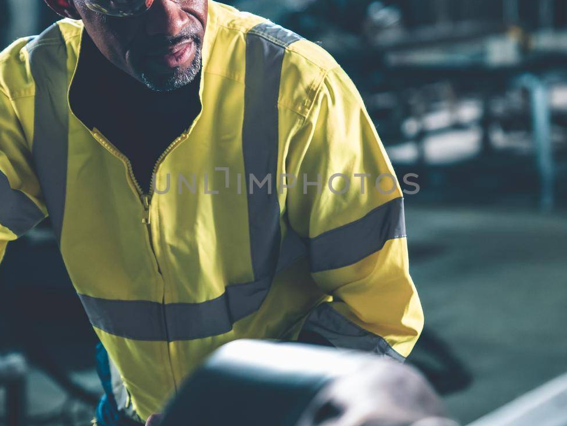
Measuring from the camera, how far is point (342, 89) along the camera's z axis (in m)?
1.35

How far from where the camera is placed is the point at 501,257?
5.05 metres

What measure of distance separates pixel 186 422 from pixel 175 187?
72 cm

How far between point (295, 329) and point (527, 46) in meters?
4.95

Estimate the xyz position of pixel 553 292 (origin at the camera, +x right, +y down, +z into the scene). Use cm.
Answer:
(121, 35, 448)

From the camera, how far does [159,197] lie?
131 cm

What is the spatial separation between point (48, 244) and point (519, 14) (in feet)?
34.1

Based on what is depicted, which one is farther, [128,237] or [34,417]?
[34,417]

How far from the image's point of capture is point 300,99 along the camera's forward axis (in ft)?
4.32

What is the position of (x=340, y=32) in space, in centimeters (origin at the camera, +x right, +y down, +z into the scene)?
(37, -117, 641)

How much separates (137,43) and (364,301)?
466 mm

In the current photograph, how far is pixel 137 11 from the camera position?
4.47 ft

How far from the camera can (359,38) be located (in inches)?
251

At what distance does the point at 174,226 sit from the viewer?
1.32 meters

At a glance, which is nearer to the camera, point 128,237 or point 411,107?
point 128,237

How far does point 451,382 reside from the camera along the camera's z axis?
351 centimetres

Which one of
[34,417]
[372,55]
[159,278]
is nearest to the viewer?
[159,278]

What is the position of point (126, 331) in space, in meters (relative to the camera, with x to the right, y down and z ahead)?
(-0.22, 0.16, 1.39)

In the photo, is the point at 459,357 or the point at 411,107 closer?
the point at 459,357

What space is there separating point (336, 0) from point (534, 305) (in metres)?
3.06

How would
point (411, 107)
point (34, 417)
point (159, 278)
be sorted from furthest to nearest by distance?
point (411, 107) > point (34, 417) > point (159, 278)

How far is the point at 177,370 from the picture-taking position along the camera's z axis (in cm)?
138

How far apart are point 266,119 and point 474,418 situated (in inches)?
85.2
